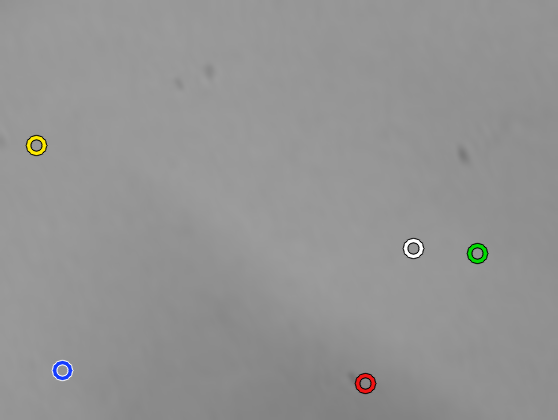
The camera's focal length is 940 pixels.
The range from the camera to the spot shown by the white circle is 5 inches.
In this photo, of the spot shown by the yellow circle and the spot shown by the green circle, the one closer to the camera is the spot shown by the green circle.
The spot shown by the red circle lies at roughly 5 inches from the camera.
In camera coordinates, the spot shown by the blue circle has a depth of 5 inches.
